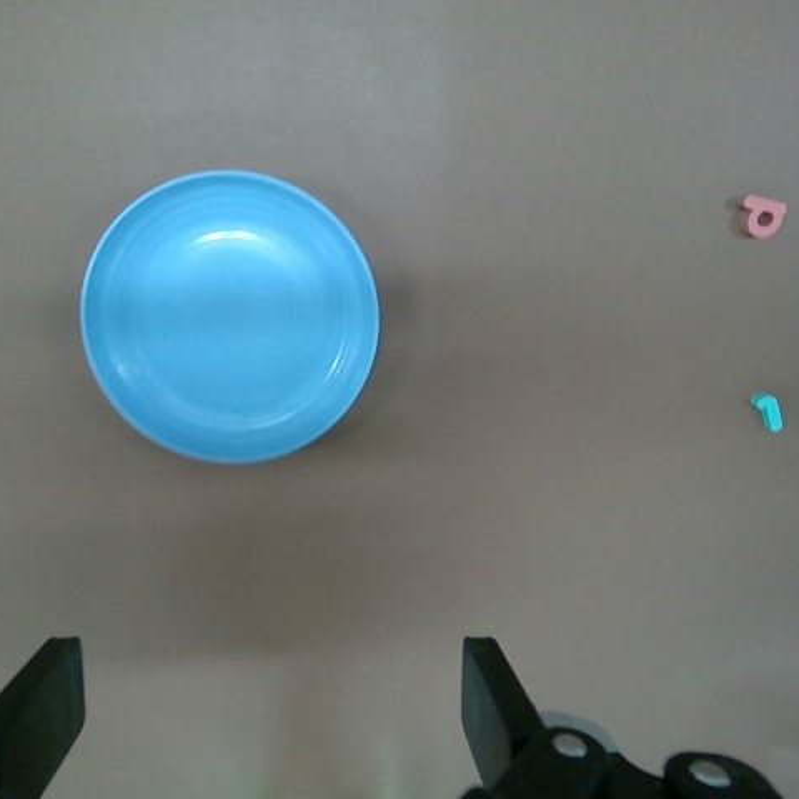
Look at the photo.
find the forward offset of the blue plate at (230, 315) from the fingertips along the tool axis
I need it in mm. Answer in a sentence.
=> Looking down the gripper's axis, the fingertips are behind the blue plate at (230, 315) by 293mm.
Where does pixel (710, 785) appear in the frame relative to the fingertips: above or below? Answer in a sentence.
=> Pixel (710, 785) appears below the fingertips in the frame.
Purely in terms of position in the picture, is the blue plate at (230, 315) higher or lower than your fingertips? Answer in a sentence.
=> In the picture, the blue plate at (230, 315) appears higher than the fingertips.
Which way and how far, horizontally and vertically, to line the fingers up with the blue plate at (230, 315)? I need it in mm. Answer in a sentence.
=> The in-plane displacement between the gripper axis and the blue plate at (230, 315) amounts to 49mm left and 100mm up.
